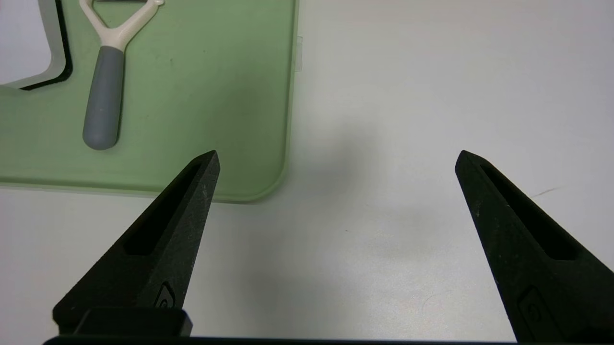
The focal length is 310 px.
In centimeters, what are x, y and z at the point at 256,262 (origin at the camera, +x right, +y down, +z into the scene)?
(-4.2, 7.0, 24.8)

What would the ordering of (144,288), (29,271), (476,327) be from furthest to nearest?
(29,271) → (476,327) → (144,288)

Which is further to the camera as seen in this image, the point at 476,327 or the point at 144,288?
the point at 476,327

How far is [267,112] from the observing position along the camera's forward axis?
0.841 feet

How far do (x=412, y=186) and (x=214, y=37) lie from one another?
20.7cm

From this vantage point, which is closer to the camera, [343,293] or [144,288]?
[144,288]

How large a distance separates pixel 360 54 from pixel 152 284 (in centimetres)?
24.1

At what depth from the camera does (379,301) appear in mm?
238

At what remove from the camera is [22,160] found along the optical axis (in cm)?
26.6

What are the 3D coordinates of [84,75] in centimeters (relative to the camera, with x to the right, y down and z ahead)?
(-19.6, -8.6, 26.9)

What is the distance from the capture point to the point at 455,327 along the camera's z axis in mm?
232

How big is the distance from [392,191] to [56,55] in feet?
0.977

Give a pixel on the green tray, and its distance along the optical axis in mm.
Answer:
(216, 95), 260 mm

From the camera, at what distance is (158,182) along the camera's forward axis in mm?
257

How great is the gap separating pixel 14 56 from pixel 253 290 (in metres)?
0.266

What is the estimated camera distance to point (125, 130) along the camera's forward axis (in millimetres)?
263

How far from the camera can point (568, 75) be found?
24.4 cm

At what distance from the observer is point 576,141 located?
239 mm
